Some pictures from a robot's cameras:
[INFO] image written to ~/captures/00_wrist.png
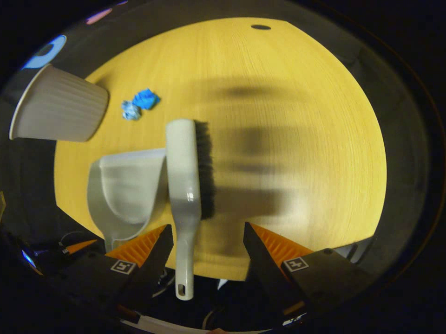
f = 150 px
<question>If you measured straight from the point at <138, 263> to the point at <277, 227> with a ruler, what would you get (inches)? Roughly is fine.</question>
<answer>7</answer>
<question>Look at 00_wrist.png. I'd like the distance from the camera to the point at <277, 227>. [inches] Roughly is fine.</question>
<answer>7</answer>
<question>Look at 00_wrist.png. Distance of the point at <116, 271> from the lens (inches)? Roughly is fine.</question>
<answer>2</answer>
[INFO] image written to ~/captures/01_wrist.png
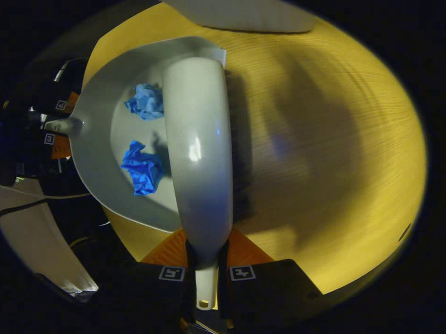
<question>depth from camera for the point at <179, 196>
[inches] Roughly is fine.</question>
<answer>3</answer>
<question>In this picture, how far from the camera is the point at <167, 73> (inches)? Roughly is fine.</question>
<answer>3</answer>
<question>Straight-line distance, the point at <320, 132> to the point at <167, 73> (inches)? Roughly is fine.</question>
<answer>4</answer>
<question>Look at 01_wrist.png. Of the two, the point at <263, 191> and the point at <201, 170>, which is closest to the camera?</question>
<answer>point at <201, 170></answer>
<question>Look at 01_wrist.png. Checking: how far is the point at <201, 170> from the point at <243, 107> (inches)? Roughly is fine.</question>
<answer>3</answer>
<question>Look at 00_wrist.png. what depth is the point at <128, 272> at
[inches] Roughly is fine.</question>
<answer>2</answer>
